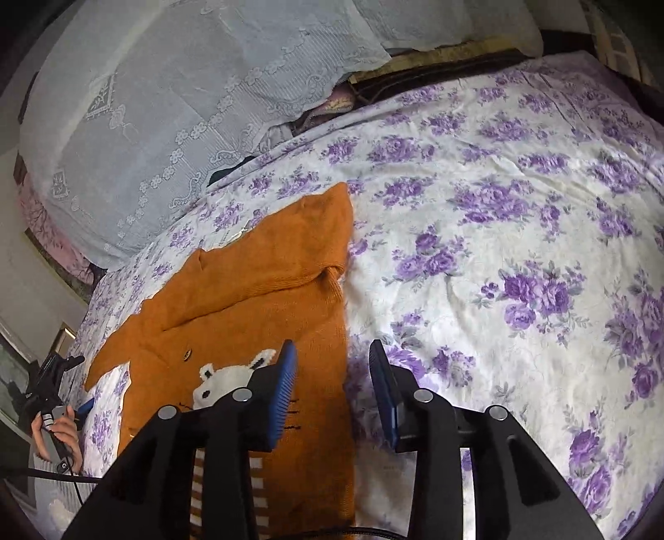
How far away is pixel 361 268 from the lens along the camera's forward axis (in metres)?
0.185

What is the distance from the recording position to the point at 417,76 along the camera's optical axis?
0.399m

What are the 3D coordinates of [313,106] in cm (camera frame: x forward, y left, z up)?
(47.4, 4.6, 39.3)

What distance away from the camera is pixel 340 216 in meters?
0.234

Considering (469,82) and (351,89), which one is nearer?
(469,82)

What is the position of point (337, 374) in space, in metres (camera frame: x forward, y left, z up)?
(0.129, -0.002, -0.048)

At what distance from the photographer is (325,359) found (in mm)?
139

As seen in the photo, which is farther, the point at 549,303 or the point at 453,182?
the point at 453,182

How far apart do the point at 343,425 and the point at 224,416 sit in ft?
0.212

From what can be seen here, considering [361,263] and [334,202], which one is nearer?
[361,263]

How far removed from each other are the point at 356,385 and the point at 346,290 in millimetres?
70

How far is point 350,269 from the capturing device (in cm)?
19.1

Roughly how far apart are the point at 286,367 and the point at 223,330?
0.414 ft

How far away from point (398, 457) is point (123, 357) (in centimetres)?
42.3

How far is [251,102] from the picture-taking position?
18.83 inches

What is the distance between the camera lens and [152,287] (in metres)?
0.413

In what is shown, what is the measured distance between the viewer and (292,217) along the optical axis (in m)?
0.275

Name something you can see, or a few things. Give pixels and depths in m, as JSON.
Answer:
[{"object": "orange knit sweater", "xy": [249, 299], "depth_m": 0.210}, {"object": "purple-flowered bedsheet", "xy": [498, 233], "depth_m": 0.147}]
